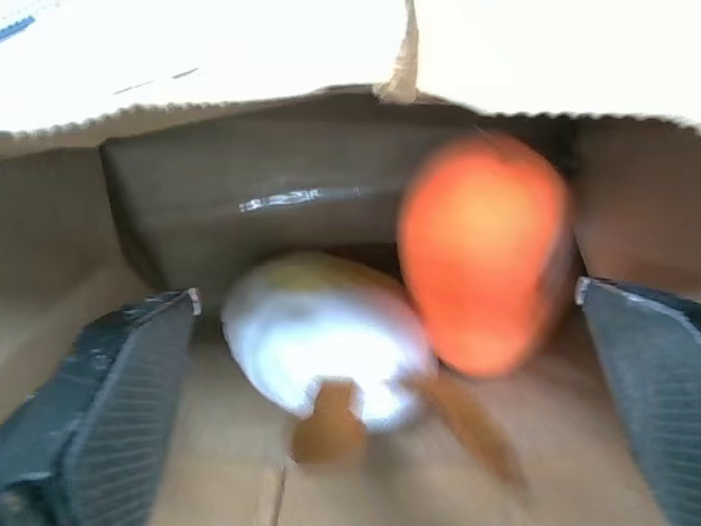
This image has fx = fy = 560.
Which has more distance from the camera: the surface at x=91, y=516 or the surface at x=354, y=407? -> the surface at x=354, y=407
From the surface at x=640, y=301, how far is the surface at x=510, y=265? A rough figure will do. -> 78 millimetres
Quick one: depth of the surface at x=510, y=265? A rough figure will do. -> 166 millimetres
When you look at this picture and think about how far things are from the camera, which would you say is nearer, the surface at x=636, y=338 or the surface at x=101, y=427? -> the surface at x=101, y=427
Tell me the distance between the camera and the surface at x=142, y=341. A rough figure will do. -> 79 millimetres
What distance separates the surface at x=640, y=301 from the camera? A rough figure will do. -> 89 millimetres
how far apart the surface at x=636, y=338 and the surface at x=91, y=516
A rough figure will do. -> 81 millimetres
